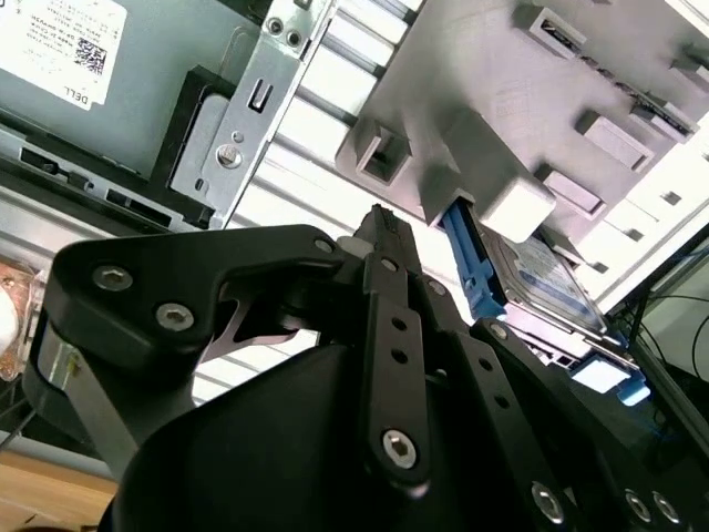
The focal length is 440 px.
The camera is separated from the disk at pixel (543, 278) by 273 mm.
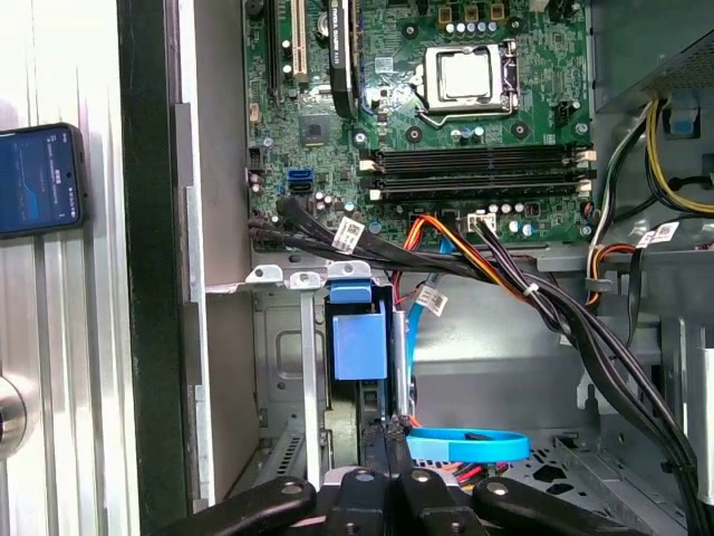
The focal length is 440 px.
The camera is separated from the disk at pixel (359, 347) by 178 mm.
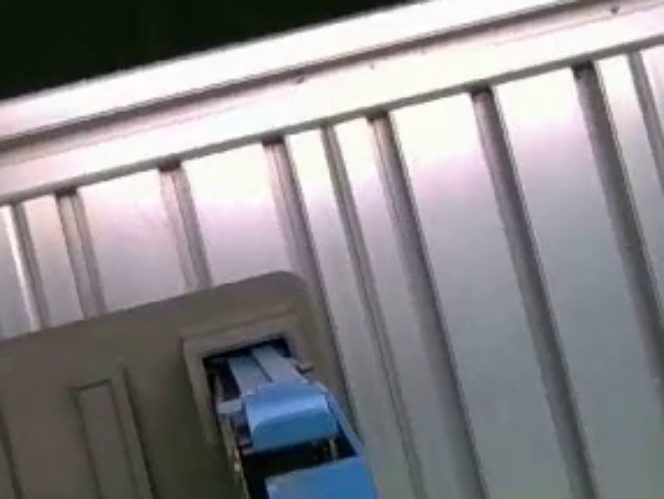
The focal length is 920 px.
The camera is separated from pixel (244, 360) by 293 mm.
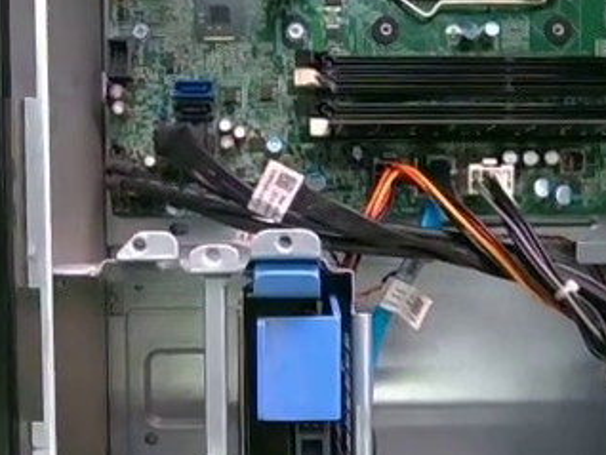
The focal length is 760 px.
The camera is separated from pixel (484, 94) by 327 mm.
